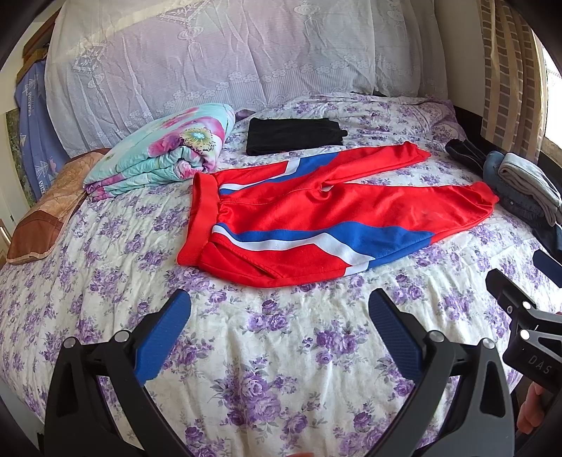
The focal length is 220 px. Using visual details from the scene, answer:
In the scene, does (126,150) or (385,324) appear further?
(126,150)

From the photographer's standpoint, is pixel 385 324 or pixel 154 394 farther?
pixel 154 394

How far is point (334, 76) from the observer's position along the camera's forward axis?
2.079 feet

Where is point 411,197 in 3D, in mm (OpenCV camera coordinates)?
(245, -62, 342)

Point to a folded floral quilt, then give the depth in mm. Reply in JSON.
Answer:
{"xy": [164, 154], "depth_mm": 442}

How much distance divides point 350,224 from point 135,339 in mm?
291

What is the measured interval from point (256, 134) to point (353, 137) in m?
0.307

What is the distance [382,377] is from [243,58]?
0.916 m

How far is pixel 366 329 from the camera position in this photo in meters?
0.186

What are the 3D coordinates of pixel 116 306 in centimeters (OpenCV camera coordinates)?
(-21.5, 9.9, 21.3)

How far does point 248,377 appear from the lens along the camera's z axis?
6.19 inches

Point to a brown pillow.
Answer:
(46,218)

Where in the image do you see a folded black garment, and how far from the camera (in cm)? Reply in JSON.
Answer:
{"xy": [291, 135], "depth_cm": 58.8}

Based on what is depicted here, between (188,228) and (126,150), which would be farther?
(126,150)

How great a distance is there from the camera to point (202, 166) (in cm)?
46.7

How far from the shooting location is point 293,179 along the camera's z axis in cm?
41.5

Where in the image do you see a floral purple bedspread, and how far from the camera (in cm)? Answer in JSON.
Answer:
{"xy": [281, 368], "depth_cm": 16.6}

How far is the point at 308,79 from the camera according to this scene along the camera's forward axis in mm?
653

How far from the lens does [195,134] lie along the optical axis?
43.8 centimetres

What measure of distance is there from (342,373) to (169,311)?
0.156 meters

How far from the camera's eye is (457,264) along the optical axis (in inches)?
8.62
